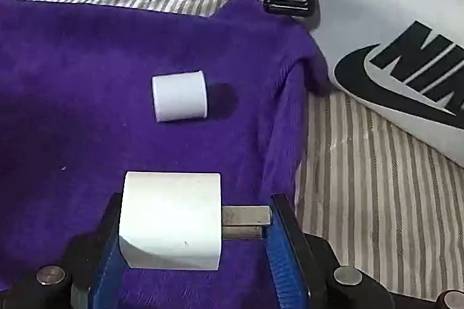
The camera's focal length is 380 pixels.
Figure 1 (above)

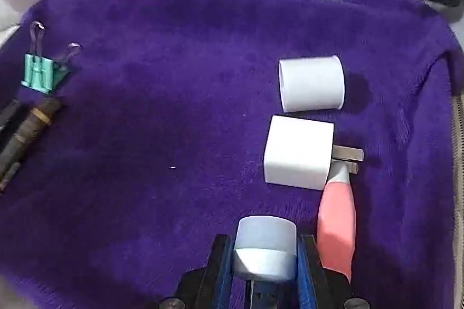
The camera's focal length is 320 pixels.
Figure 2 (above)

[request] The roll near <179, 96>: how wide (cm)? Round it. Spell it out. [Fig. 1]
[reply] Three centimetres
